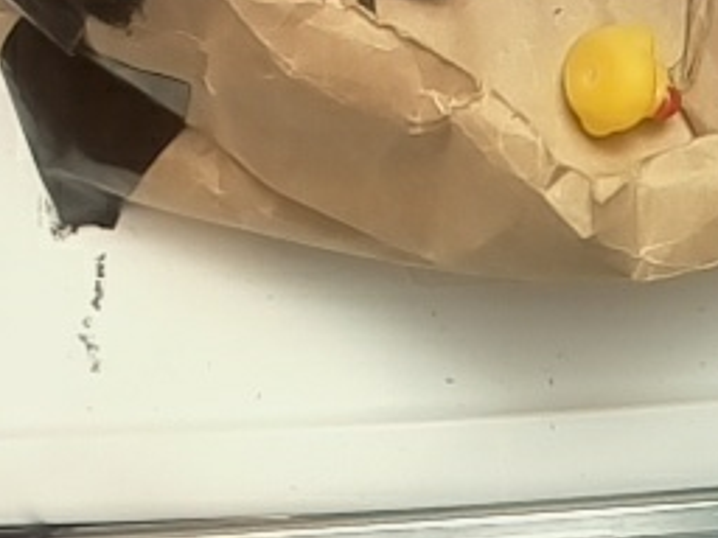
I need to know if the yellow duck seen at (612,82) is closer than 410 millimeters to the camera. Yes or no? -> Yes.
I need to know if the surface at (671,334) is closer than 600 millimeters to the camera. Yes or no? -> Yes.
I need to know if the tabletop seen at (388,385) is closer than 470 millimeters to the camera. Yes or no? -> Yes.
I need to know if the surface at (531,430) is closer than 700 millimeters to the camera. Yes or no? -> Yes.
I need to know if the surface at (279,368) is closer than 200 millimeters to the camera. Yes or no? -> No.
